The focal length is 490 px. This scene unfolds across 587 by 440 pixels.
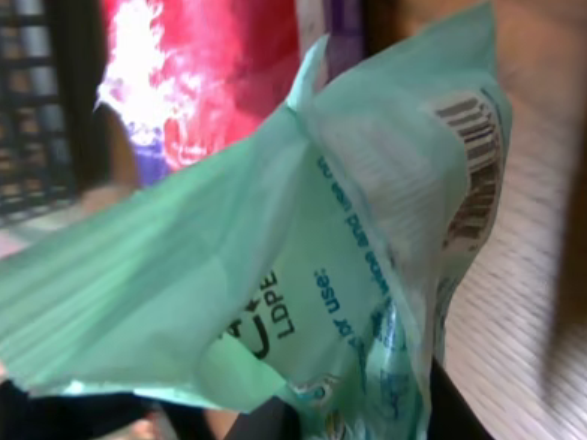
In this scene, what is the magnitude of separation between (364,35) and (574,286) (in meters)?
0.099

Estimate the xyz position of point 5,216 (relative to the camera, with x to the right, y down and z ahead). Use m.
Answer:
(-0.291, -0.004, 0.521)

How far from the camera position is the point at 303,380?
0.241 ft

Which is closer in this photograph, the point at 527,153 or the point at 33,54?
the point at 527,153

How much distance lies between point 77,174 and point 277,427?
0.542m

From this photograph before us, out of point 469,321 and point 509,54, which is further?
point 469,321

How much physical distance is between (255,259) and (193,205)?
13 mm

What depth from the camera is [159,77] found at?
0.509 ft

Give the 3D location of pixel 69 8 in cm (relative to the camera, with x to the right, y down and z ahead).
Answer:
(-20.5, -19.6, 46.2)

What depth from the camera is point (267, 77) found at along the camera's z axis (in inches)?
5.43

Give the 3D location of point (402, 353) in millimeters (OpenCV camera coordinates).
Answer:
(16, 20, 70)

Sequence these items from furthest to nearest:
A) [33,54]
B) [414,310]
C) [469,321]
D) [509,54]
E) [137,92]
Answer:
1. [33,54]
2. [137,92]
3. [469,321]
4. [509,54]
5. [414,310]

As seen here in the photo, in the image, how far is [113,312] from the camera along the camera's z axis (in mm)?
76

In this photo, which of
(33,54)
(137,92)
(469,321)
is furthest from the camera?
(33,54)

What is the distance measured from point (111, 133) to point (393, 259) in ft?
1.457

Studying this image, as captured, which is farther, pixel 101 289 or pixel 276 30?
pixel 276 30

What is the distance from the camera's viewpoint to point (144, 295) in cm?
7.6

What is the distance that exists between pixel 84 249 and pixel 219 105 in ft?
0.245

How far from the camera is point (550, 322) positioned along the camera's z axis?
12.6 centimetres

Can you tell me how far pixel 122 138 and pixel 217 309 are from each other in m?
0.403

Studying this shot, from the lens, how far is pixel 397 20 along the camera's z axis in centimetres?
14.5

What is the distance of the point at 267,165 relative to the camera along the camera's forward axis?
0.247 ft

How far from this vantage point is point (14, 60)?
455 mm
